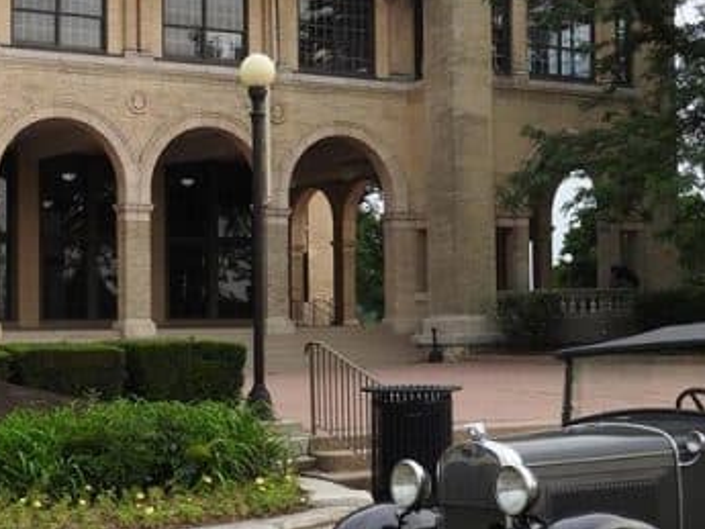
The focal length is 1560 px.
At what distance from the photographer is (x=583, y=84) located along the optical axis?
35314 millimetres

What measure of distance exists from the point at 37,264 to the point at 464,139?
991cm

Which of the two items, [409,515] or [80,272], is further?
[80,272]

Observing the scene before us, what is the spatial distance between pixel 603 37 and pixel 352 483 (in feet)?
75.6

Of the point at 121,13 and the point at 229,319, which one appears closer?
the point at 121,13

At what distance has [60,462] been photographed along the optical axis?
1238cm

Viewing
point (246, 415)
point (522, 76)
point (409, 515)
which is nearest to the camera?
point (409, 515)

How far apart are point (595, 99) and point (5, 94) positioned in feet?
41.6

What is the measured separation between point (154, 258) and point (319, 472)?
22.3 m

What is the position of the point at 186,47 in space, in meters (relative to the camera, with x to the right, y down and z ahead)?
(-3.35, -4.39, 31.53)

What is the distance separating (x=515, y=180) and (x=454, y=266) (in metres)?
2.24

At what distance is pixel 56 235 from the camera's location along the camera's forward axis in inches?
1382

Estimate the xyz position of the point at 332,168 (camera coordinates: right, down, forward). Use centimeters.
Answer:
(-53, -249, 4037)

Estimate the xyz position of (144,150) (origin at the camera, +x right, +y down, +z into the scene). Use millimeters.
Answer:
(-4087, -2245, 30557)

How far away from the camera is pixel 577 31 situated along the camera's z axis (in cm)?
3576

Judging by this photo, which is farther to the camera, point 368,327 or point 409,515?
point 368,327

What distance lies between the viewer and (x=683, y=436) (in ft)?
24.6

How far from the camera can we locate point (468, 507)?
704 centimetres

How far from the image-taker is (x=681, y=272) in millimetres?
36514

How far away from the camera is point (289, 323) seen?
3201 centimetres

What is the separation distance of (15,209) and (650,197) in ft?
45.3

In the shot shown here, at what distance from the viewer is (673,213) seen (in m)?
34.6

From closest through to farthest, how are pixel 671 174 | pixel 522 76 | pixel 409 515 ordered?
1. pixel 409 515
2. pixel 671 174
3. pixel 522 76
